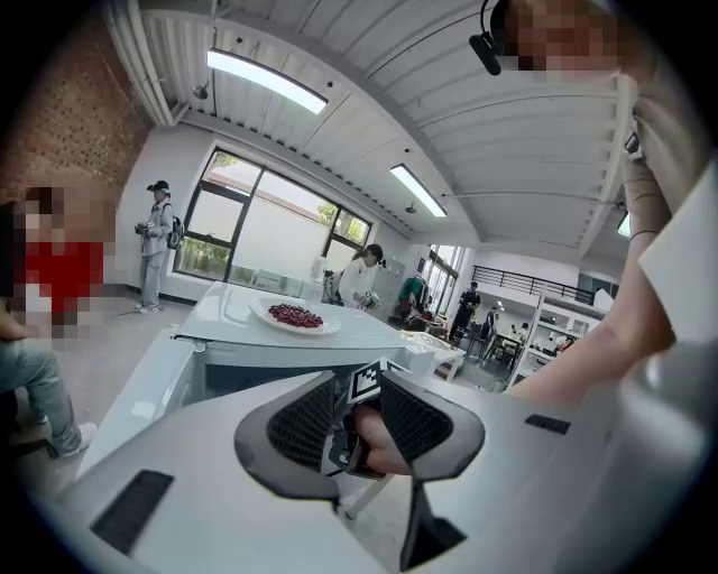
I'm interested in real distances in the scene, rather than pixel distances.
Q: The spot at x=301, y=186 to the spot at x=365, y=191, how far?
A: 1.28 meters
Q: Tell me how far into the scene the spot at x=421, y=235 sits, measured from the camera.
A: 4.25 meters
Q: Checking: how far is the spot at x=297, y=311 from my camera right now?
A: 0.28 meters
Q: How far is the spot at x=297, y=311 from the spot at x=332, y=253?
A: 3.59 meters
